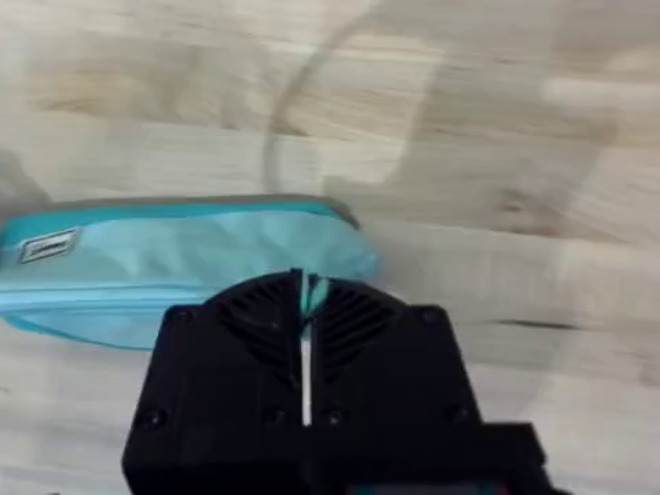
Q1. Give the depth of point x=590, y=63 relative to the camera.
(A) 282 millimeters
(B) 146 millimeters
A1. (A)

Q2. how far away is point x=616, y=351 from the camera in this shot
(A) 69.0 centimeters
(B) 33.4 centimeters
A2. (B)

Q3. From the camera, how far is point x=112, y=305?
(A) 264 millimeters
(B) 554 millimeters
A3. (A)

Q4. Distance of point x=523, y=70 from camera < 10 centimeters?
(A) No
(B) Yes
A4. (A)

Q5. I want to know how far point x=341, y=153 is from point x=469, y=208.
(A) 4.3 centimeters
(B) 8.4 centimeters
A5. (B)

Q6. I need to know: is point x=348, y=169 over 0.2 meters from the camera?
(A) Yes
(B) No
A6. (A)

